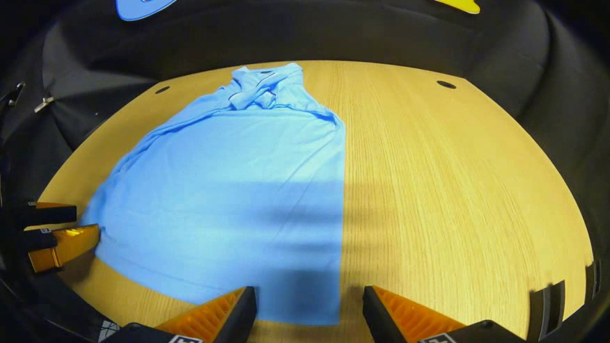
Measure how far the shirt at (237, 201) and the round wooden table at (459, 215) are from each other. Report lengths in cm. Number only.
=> 21.6
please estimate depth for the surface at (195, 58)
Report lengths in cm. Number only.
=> 58.4
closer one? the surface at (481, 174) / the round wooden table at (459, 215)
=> round wooden table at (459, 215)
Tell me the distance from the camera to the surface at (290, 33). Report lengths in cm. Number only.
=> 52.0
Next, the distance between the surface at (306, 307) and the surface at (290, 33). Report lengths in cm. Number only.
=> 68.0
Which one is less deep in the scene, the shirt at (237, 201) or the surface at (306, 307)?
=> surface at (306, 307)
